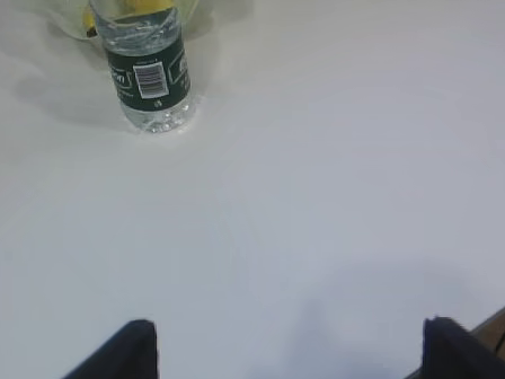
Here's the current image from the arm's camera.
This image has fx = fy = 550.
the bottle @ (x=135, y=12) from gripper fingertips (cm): 32.0
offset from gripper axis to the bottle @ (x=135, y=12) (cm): left: 10.2; up: 6.3
